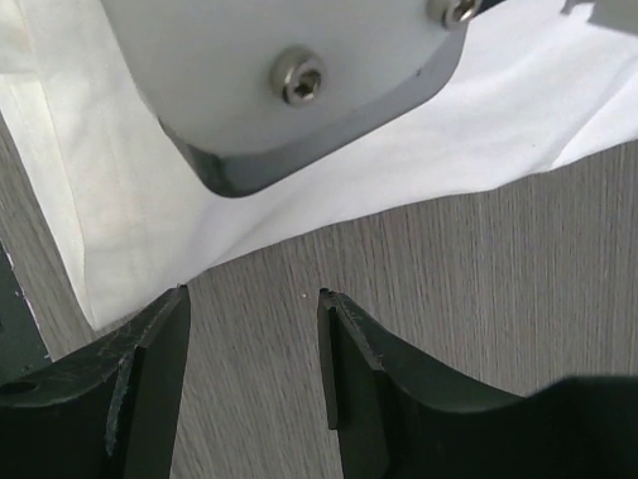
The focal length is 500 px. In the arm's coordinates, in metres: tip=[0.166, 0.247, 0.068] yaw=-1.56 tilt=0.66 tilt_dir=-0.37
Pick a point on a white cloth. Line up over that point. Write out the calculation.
White cloth: pixel (547, 90)
Spot straight below the gripper: (224, 260)
Gap right in the picture ≈ 0.134 m
Gap up in the picture ≈ 0.066 m
Picture right, in the arm's axes = (cos(yaw), sin(yaw)) = (cos(-1.56), sin(-1.56)) = (0.011, -1.000)
Picture up, in the arm's axes = (-sin(yaw), cos(yaw)) = (1.000, 0.011)
Move = gap right × picture right + gap up × picture up = 0.134 × (0.011, -1.000) + 0.066 × (1.000, 0.011) = (0.067, -0.133) m
Goal = tip + move = (0.166, 0.247) + (0.067, -0.133) = (0.233, 0.114) m
Length of the move = √(0.067² + (-0.133)²) = 0.149 m
Lined up to begin with (within 0.02 m)? 0.149 ≥ 0.02, so no
